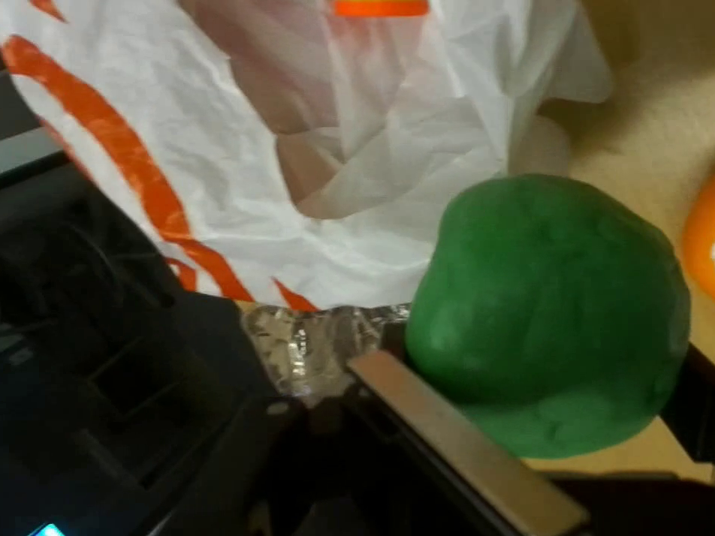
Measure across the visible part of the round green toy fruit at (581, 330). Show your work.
True span ≈ 6.6 cm
Opposite edges: (425, 274), (680, 366)
Span in the image = √((680 - 425)² + (366 - 274)²) = 271 px
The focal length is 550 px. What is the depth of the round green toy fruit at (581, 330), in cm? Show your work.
Depth = focal length × true span / span in the image = 550 × 6.6 / 271 = 13.4 cm
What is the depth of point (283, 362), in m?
0.441
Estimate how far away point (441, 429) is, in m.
0.095
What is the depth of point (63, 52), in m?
0.300
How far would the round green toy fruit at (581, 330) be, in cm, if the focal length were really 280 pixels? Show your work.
Depth = focal length × true span / span in the image = 280 × 6.6 / 271 = 6.8 cm
